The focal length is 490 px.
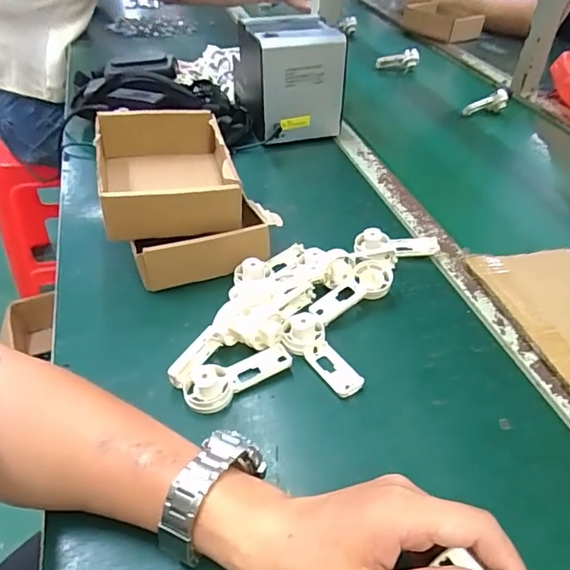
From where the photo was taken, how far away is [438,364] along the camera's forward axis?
0.430m

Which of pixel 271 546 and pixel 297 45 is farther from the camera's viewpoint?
pixel 297 45

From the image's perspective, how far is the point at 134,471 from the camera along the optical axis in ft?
0.980

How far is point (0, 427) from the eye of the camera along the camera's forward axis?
0.314 m

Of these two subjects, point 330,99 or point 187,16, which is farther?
point 187,16

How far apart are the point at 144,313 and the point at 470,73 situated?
1010 mm

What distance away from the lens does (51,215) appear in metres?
1.660

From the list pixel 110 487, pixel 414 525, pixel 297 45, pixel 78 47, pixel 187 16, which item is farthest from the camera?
pixel 187 16

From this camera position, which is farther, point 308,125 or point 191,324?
point 308,125

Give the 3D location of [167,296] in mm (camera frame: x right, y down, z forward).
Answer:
(-119, 12, 508)

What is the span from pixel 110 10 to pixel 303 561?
1.534m

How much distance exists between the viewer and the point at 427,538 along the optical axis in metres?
0.238

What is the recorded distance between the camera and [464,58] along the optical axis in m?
1.201

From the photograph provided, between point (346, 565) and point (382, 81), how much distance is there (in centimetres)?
107.8

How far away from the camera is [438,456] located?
0.371m

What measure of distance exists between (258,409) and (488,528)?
0.217 metres

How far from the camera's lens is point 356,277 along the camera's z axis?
1.623 ft

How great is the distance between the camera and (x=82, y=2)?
109.1 cm

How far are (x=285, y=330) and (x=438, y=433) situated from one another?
0.526 ft

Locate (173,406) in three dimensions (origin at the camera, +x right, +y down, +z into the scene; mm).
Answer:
(-94, 103, 416)

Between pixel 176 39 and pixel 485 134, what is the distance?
2.451 ft

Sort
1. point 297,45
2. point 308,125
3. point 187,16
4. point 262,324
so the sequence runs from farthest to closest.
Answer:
point 187,16
point 308,125
point 297,45
point 262,324

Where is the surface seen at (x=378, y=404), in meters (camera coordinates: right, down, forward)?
(0.079, 0.102, 0.407)
